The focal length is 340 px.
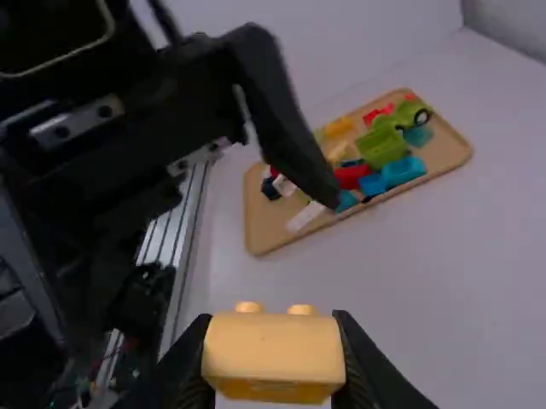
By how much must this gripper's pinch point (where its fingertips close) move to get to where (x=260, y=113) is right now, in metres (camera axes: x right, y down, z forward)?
(-0.006, -0.075, 0.047)

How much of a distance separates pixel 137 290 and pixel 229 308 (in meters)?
0.14

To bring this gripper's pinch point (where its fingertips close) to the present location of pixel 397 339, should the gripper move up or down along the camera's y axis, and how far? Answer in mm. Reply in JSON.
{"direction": "down", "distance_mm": 106}

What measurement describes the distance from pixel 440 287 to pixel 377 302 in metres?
0.07

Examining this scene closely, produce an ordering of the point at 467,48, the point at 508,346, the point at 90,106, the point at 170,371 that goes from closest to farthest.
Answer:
the point at 170,371 → the point at 90,106 → the point at 508,346 → the point at 467,48

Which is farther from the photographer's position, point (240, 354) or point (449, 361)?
point (449, 361)

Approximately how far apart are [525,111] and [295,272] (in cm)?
40.7

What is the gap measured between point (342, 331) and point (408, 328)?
325mm

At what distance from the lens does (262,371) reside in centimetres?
7.0

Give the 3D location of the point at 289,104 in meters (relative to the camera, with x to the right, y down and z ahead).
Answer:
(0.006, -0.041, 0.131)

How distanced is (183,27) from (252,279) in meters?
0.54

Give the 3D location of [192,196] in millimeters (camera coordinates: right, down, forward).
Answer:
(-183, -27, 750)

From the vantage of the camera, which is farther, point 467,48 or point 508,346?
point 467,48

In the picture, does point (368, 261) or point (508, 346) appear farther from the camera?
point (368, 261)

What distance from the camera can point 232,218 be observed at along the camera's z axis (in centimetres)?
66.6

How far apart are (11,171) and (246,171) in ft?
2.12

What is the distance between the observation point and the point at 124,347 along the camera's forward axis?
0.49 m

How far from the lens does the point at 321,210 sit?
1.759ft

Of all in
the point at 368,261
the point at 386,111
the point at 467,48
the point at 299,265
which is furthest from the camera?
the point at 467,48

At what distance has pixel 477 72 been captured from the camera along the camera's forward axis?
593mm

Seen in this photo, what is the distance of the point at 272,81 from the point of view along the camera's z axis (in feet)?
0.44

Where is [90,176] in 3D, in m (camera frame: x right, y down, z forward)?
(-0.084, -0.014, 0.152)

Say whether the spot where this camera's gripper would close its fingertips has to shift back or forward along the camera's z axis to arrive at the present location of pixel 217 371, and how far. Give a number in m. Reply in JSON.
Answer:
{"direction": "back", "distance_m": 0.024}

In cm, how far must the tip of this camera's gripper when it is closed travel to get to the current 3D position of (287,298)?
38.3

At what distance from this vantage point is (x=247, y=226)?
618mm

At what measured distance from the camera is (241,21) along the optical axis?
690 mm

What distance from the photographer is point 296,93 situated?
2.604 feet
